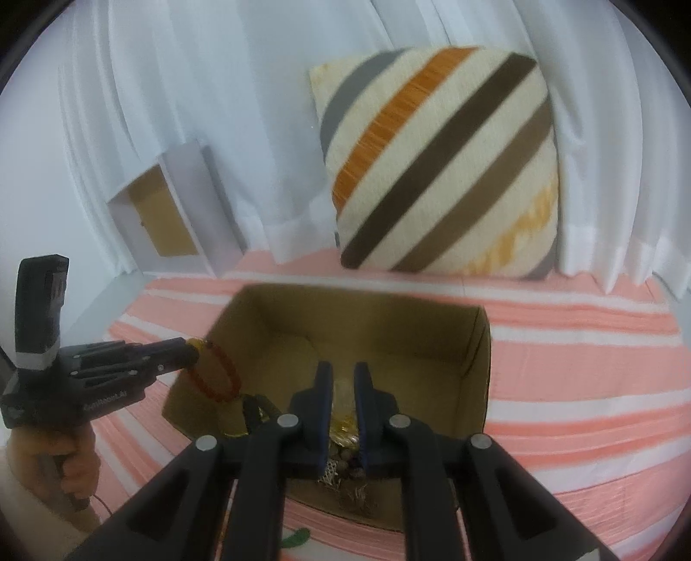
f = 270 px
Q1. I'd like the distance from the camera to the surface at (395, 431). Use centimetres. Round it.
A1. approximately 7 centimetres

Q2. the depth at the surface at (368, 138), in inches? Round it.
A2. approximately 13 inches

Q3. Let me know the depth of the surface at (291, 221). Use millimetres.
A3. approximately 485 millimetres

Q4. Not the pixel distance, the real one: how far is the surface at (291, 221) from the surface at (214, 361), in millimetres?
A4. approximately 303 millimetres

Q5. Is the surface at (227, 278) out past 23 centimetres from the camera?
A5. yes

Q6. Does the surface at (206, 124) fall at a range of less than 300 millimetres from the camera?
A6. no

